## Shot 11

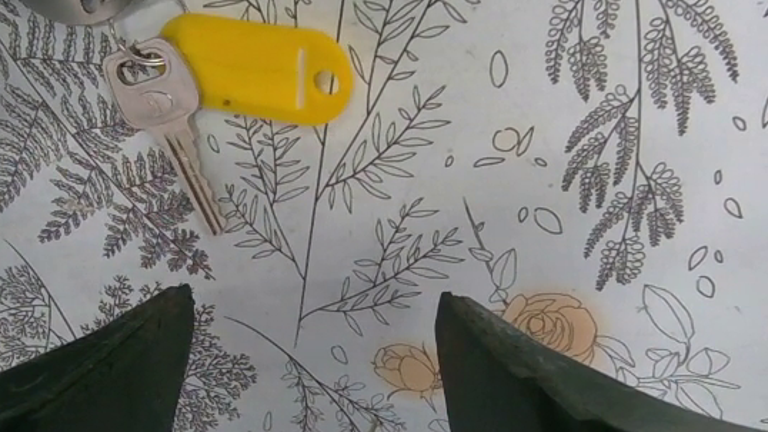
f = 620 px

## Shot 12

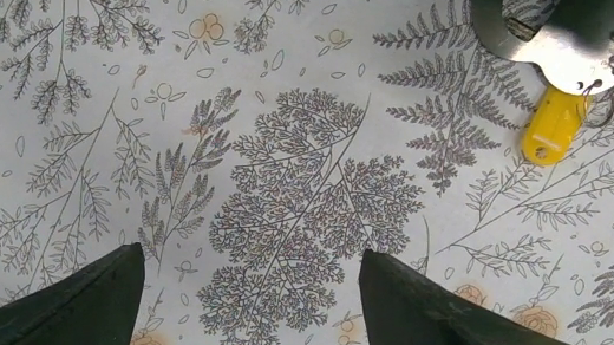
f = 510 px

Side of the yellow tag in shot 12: right.
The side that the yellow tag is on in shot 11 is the left.
